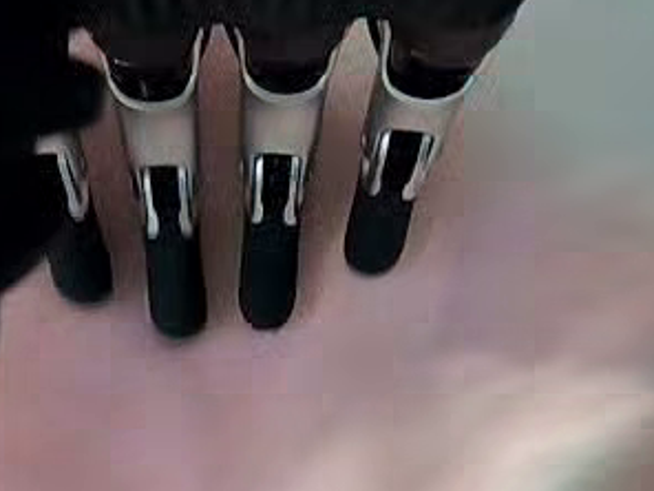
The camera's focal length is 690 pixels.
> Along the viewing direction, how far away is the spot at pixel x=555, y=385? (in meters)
0.183 meters.
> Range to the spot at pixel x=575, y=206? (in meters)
0.185 meters.
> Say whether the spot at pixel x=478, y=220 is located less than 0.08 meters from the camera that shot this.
No.
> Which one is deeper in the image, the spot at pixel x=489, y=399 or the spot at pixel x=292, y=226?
The spot at pixel x=489, y=399.
